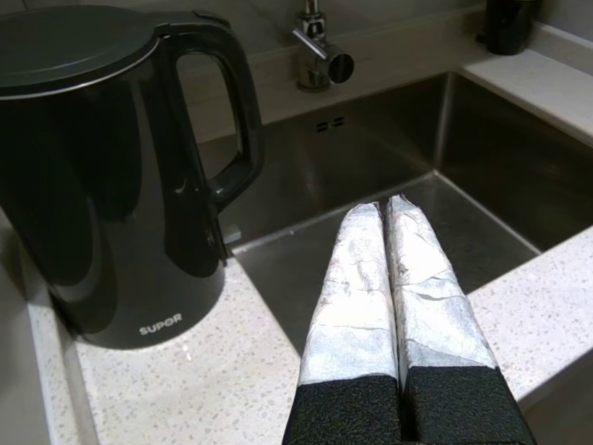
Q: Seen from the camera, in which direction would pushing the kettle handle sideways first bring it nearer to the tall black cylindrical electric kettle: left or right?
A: left
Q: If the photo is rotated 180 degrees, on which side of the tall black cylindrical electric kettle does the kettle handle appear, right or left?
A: left
